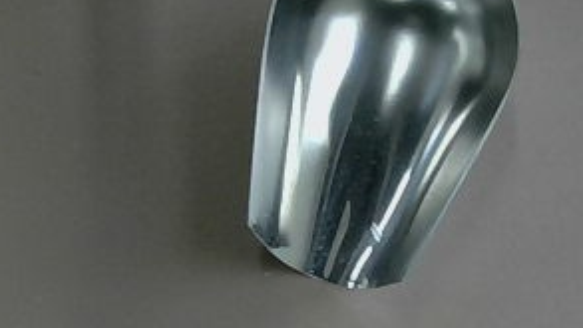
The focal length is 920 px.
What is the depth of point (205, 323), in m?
0.388
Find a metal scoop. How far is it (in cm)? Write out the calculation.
Pixel: (381, 134)
Edges: (271, 5), (516, 32)
Span in pixels = sqrt((516 - 271)^2 + (32 - 5)^2) = 246 px
Real span ≈ 9.2 cm
Depth = focal length * real span / span in pixels = 920 * 9.2 / 246 = 34.4 cm
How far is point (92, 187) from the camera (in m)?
0.393
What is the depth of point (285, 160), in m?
0.359
